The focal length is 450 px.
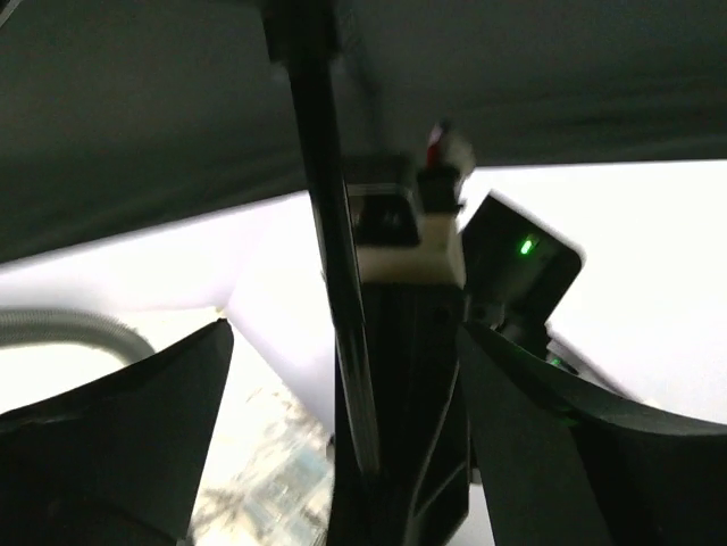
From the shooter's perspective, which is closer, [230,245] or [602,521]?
[602,521]

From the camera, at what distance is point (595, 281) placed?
0.677m

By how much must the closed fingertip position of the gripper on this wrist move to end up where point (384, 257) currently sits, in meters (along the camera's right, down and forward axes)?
(0.014, -0.028, 0.047)

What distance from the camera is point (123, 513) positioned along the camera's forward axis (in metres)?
0.082

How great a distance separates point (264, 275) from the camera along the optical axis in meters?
0.967

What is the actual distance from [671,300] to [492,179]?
12.61 inches

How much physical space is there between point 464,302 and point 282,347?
0.812 meters

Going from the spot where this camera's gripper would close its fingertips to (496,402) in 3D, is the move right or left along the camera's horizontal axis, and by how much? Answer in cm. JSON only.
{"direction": "right", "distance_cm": 3.9}

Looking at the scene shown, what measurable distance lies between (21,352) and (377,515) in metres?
0.686

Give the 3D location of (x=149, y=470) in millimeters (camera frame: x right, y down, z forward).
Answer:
(-45, 40, 92)

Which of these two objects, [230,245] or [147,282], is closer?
[147,282]

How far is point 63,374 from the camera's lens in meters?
0.636

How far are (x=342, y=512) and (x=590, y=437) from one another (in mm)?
116

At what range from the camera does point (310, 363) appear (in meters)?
0.926

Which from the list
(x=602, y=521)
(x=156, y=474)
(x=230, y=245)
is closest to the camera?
(x=602, y=521)

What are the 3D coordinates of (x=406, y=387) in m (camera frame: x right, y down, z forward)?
(0.016, 0.043, 0.176)

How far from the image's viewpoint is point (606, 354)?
2.220 ft

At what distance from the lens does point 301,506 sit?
67.3 centimetres

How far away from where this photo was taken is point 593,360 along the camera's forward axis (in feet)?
2.251

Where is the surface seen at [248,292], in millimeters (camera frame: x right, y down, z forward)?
(-263, 32, 989)

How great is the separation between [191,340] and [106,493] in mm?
50

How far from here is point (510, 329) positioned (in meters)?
0.253

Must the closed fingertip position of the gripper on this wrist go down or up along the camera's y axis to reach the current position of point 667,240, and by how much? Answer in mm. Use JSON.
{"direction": "up", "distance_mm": 73}

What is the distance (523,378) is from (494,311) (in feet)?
0.375

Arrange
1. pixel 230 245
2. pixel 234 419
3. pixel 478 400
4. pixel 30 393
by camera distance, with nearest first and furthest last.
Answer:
pixel 478 400, pixel 30 393, pixel 234 419, pixel 230 245

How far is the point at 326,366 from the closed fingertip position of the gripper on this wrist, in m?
0.781

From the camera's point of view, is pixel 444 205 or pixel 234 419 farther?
pixel 234 419
